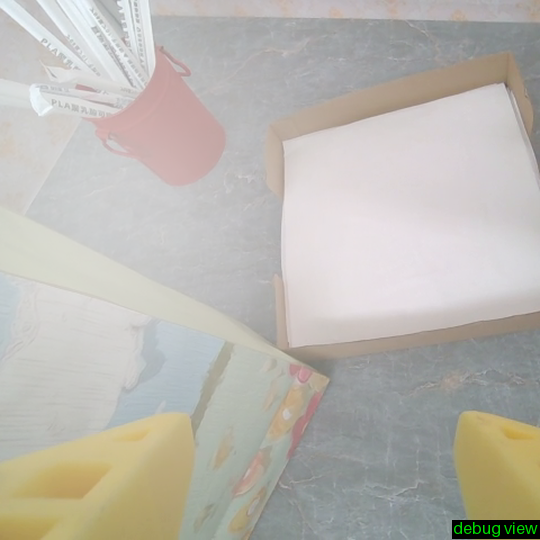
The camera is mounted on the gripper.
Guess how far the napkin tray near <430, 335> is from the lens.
11.6 in
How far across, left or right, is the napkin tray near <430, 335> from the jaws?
Right by 2.8 in
